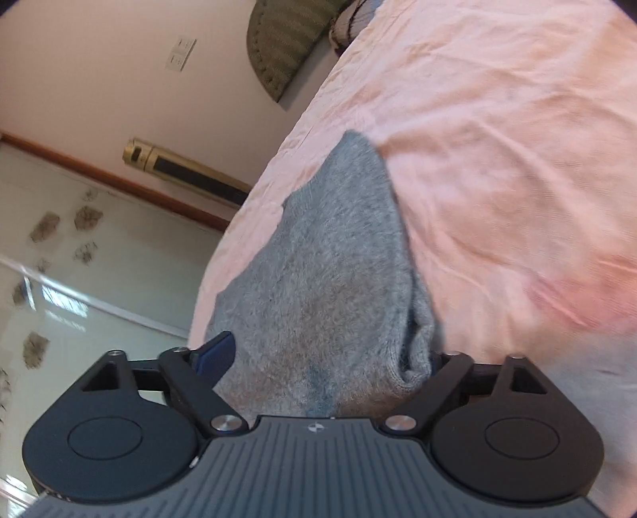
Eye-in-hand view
In this image, the depth of the point at x=513, y=361 is roughly 7.9 cm.
The distance between the lens and the point at x=409, y=232 is 17.5 cm.
As the crow flies, the point at x=267, y=96 to the point at x=519, y=249 is 133.9 cm.
Along the camera's viewing axis, the point at x=545, y=262 is 9.6 cm out.
Looking through the camera, the point at x=514, y=320 is about 10.1 cm away.
